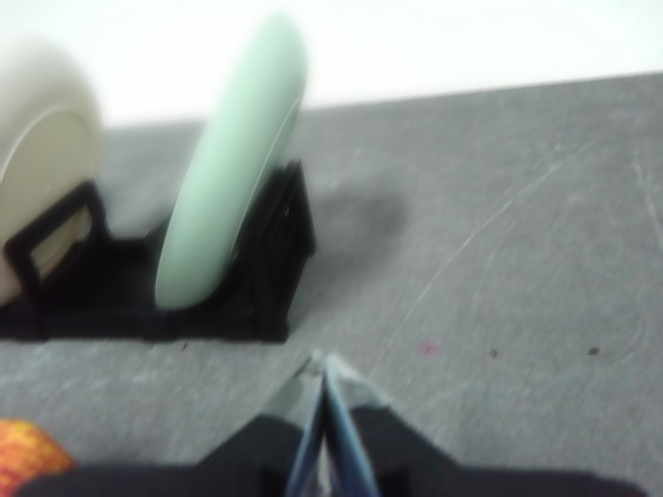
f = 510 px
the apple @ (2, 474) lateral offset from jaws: 12 centimetres left
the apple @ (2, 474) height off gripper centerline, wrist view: 7 centimetres down
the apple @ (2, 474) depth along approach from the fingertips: 4 centimetres
